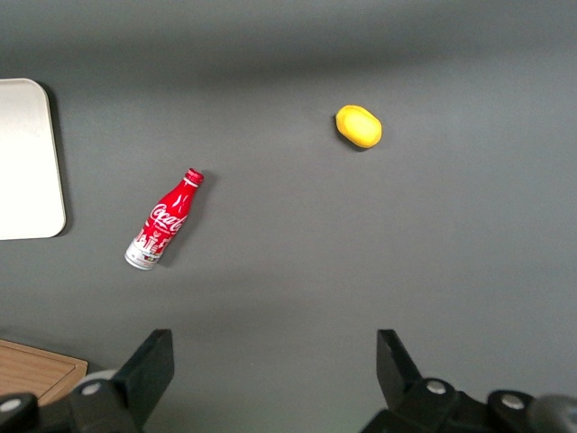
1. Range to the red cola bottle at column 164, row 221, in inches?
Roughly 22.3 inches
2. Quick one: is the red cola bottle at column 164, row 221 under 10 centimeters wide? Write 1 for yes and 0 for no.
1
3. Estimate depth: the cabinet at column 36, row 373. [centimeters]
Roughly 58.8 centimeters
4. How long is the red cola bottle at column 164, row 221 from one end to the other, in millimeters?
Roughly 192 millimeters
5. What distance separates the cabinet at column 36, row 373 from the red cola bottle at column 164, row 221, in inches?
Roughly 13.7 inches
